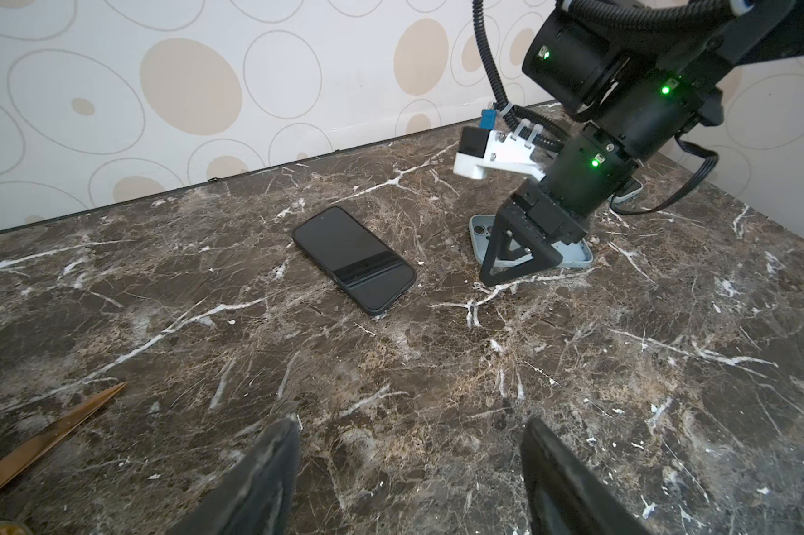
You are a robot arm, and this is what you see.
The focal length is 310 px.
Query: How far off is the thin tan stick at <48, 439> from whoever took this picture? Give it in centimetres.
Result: 23.0 centimetres
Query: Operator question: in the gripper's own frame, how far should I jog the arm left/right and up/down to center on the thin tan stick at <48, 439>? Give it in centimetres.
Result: 27.1 centimetres to the left / 12.7 centimetres down
